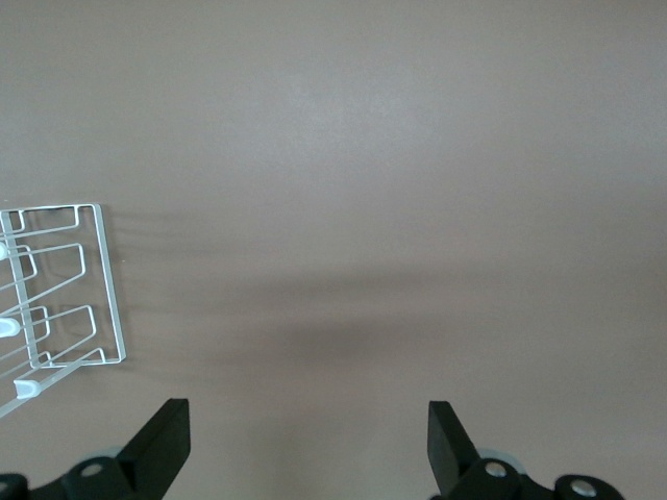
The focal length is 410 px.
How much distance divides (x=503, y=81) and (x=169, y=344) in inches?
22.63

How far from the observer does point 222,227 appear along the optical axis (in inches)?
21.55

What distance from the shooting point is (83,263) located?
0.56 meters

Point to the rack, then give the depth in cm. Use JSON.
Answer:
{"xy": [109, 280], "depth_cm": 56.3}

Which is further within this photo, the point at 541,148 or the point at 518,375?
the point at 518,375

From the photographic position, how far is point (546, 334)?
1.847 feet

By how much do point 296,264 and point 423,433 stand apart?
0.32 metres

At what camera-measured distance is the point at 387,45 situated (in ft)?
1.64

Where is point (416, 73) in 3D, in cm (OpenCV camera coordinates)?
(10.0, -22.8, 50.6)

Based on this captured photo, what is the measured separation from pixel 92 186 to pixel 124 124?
96 mm

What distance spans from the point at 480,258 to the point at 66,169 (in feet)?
1.88

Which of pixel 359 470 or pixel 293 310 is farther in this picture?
pixel 359 470

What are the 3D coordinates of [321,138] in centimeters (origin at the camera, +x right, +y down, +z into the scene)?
(-2.0, -15.1, 52.3)

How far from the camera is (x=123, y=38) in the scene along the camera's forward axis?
50.7 centimetres

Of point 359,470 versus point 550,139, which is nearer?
point 550,139

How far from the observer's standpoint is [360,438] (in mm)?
599

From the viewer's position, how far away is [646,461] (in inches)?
23.41

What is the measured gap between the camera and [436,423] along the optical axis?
140 millimetres
